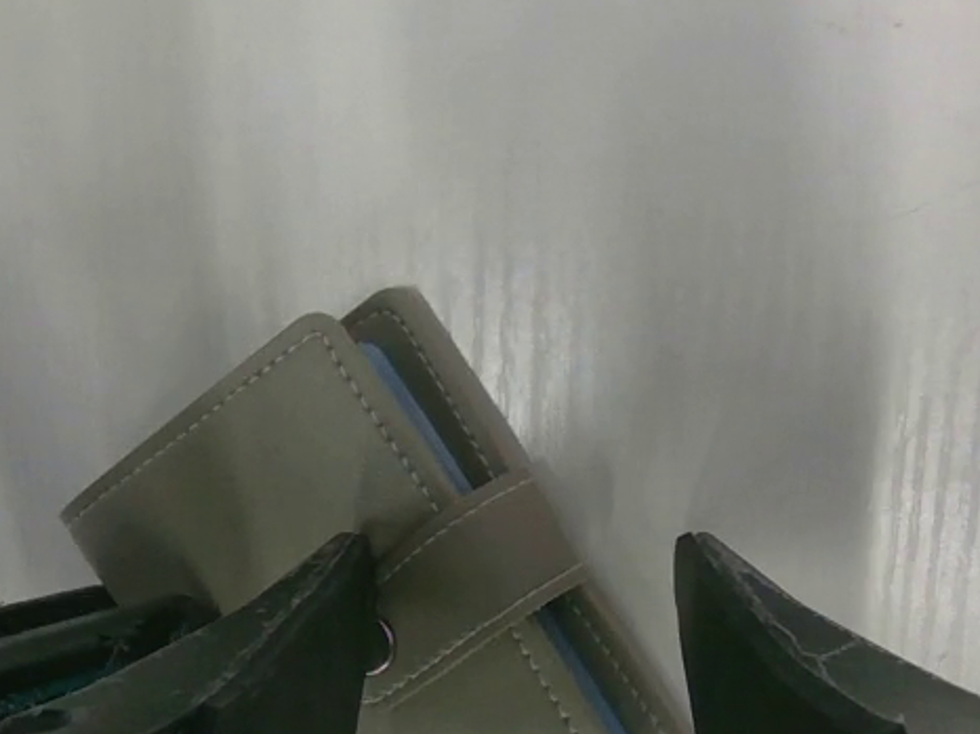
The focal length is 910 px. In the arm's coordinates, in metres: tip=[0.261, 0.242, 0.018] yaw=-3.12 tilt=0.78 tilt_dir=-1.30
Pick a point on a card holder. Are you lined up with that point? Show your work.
Card holder: at (257, 444)
Spot straight below the gripper: (522, 549)
Offset right in the image ~ -0.047 m
Offset up in the image ~ 0.016 m
Image right, in the arm's axes = (cos(yaw), sin(yaw)) = (cos(-3.12), sin(-3.12)) = (-1.000, -0.022)
Image up, in the arm's axes = (-sin(yaw), cos(yaw)) = (0.022, -1.000)
Move = offset right * image right + offset up * image up = -0.047 * (-1.000, -0.022) + 0.016 * (0.022, -1.000) = (0.047, -0.015) m
Target = tip + move = (0.261, 0.242) + (0.047, -0.015) = (0.308, 0.227) m
Length of the move = sqrt(0.047**2 + (-0.015)**2) = 0.049 m
Lined up (within 0.02 m)? 0.049 >= 0.02, so no
